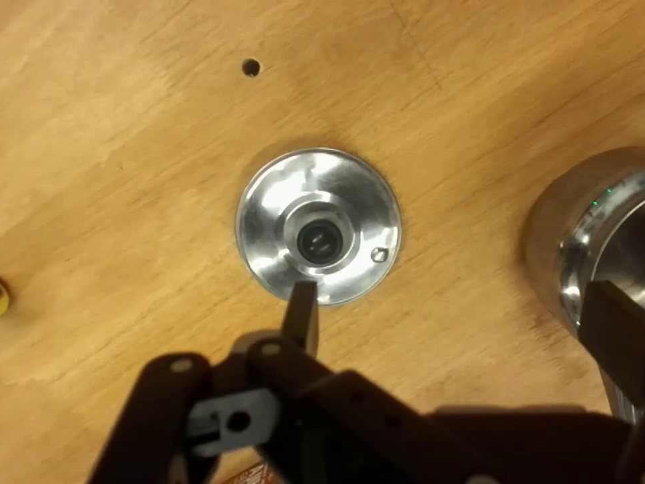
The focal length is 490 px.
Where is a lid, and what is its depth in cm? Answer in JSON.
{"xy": [318, 225], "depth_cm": 26.5}
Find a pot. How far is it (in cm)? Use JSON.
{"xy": [555, 235], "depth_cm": 25.8}
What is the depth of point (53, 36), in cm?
25.4
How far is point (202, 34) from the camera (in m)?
0.258
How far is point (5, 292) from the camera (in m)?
0.290
